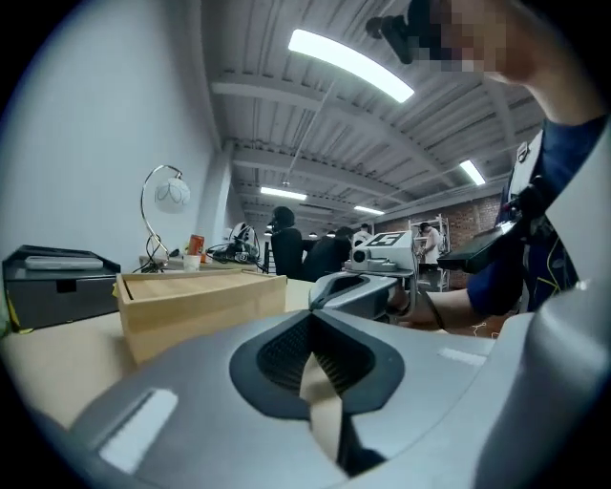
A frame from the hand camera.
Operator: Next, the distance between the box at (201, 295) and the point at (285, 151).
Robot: Roughly 343.1 cm.
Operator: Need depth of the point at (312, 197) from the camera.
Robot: Around 454.9 cm.
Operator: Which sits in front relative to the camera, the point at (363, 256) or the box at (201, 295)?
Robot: The box at (201, 295) is closer to the camera.
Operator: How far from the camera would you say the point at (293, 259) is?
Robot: Roughly 103.5 cm.
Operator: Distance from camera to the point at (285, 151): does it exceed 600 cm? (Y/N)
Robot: N
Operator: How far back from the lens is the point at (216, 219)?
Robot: Depth: 210.0 cm.
